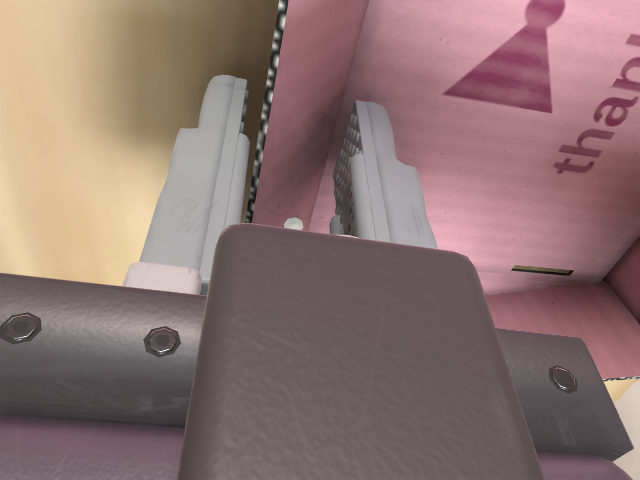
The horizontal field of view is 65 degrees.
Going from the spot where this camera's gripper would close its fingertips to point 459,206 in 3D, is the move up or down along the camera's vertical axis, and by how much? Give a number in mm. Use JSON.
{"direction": "down", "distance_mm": 22}

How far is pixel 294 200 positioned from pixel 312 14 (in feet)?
0.202

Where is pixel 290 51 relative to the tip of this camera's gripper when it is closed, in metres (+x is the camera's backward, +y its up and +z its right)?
(0.051, 0.005, 0.002)

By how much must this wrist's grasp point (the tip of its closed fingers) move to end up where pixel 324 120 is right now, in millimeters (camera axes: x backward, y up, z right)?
(8, 1, 9)

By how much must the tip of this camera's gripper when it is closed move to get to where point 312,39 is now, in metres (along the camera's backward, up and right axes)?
(0.043, 0.010, 0.006)

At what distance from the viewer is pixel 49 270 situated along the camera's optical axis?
0.195 metres

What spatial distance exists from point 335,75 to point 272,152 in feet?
0.112

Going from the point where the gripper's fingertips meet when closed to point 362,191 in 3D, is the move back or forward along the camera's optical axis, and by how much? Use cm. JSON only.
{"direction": "back", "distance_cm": 3.6}

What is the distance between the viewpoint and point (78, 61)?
142mm

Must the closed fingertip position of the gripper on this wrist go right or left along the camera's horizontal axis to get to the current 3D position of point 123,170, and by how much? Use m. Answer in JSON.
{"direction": "left", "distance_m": 0.058}

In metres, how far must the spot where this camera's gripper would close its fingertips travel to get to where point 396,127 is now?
0.035

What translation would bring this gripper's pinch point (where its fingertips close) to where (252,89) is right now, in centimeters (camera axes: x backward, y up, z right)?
(0.2, 1.2, -1.3)

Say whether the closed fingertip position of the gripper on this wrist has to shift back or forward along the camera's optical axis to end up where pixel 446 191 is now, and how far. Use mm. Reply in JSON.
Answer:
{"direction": "forward", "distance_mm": 30}

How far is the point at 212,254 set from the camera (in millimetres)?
94

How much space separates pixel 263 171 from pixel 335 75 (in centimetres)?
3.8

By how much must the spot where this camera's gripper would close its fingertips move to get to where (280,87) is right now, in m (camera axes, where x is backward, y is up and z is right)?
(0.048, -0.002, 0.000)

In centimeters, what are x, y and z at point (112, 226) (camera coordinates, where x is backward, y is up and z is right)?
(-18.3, 0.5, -7.6)

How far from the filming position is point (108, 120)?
0.508 feet

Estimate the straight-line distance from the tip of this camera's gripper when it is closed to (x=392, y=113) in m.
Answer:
0.033

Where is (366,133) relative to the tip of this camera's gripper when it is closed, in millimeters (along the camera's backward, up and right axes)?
(19, -5, 21)
